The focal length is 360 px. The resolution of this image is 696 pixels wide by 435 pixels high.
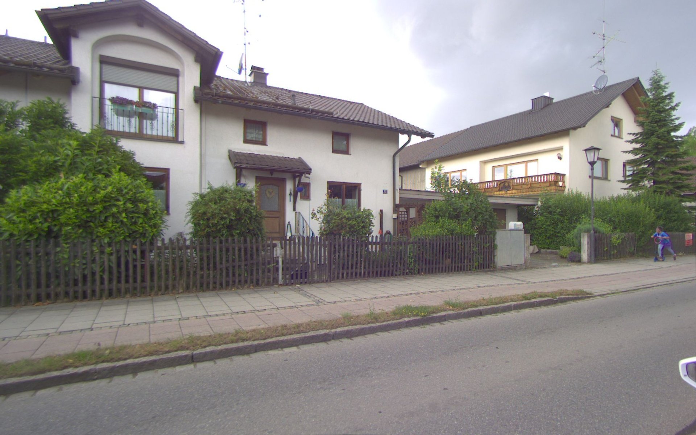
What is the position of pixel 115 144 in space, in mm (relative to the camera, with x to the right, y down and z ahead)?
(-6311, -1955, 9578)

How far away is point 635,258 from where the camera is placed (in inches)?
560

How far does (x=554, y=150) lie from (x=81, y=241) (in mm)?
23966

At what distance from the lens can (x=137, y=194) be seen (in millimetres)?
6666

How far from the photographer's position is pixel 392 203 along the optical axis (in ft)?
46.9

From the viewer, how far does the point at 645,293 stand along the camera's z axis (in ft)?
25.4

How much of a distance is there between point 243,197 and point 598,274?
32.9 feet

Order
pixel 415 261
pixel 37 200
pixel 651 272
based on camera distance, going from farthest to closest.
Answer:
1. pixel 651 272
2. pixel 415 261
3. pixel 37 200

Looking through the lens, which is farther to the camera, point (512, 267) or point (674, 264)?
point (674, 264)

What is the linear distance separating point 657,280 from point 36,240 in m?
13.8

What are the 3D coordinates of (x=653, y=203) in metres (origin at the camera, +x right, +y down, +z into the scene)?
(15.56, -0.81, 18.35)

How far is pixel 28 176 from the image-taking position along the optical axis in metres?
6.17

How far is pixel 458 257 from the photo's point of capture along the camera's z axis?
35.6 feet

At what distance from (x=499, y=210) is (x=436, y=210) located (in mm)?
10664

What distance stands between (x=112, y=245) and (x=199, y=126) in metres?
5.69

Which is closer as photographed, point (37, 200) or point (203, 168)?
point (37, 200)

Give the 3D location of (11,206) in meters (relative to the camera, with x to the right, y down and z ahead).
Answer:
(-5.39, -0.21, 5.67)

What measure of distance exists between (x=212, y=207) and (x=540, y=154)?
21998mm

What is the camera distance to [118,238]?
6.22 m

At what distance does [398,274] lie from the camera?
9.14m

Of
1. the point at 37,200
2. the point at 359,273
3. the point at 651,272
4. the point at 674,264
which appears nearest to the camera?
the point at 37,200

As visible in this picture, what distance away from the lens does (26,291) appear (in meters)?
5.82

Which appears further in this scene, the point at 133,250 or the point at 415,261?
the point at 415,261
